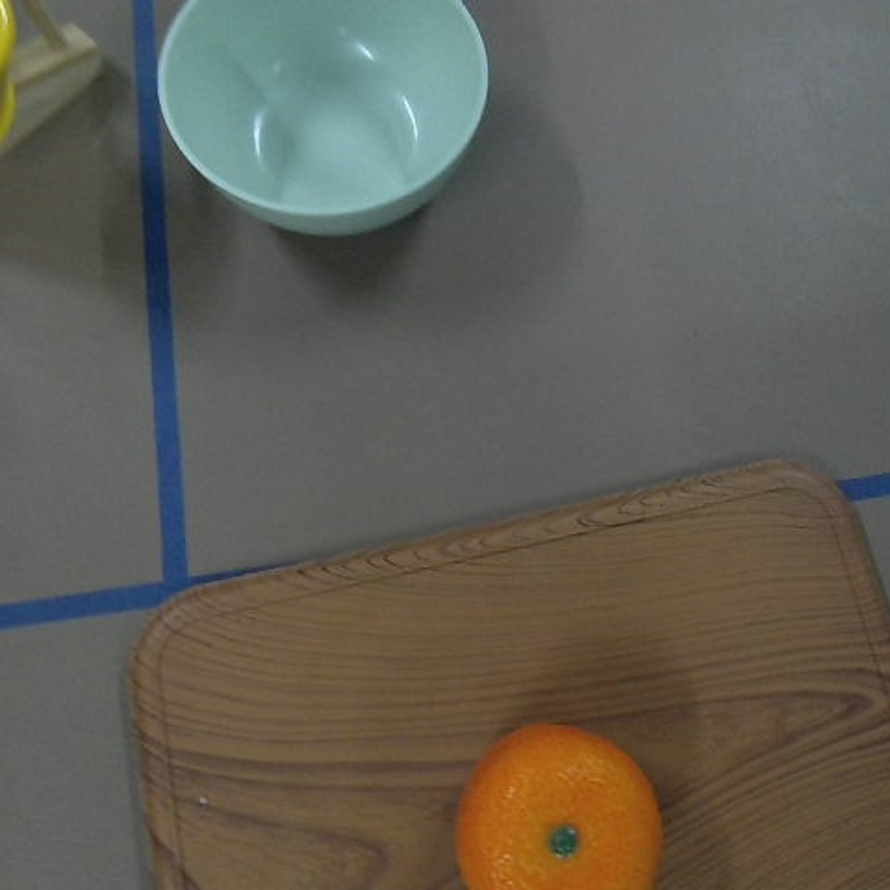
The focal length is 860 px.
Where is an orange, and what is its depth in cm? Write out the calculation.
Pixel: (557, 814)
Edges: (460, 806), (657, 806)
Apparent size = 657 - 460 = 197 px
Real size ≈ 6.7 cm
Distance from the camera = focal length · real size / apparent size = 860 · 6.7 / 197 = 29.2 cm
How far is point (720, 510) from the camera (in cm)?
36.9
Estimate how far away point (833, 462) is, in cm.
38.8
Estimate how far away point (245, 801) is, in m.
0.324
